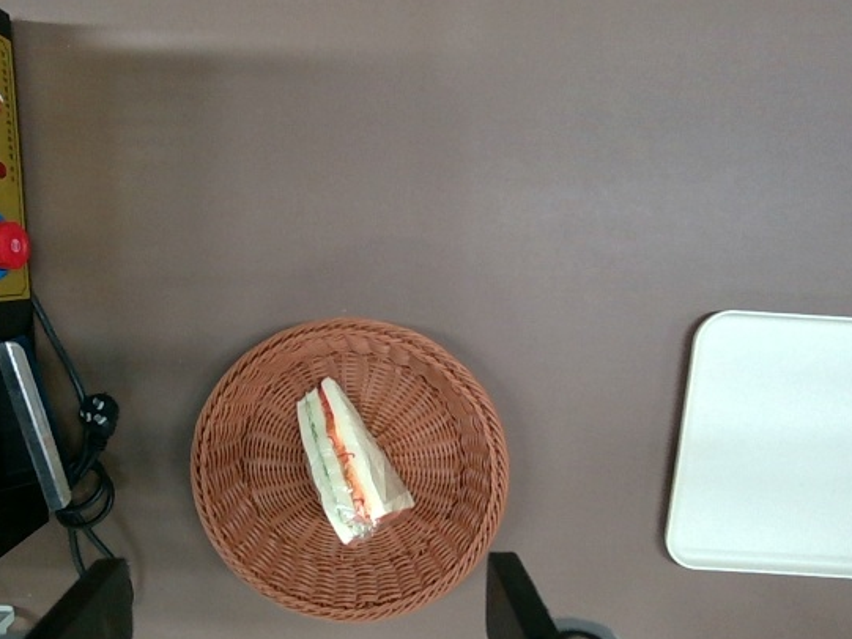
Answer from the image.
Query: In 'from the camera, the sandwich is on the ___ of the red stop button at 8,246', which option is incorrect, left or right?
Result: left
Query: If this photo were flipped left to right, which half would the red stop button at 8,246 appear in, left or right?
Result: right
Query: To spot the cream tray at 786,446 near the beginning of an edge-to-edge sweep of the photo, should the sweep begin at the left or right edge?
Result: right
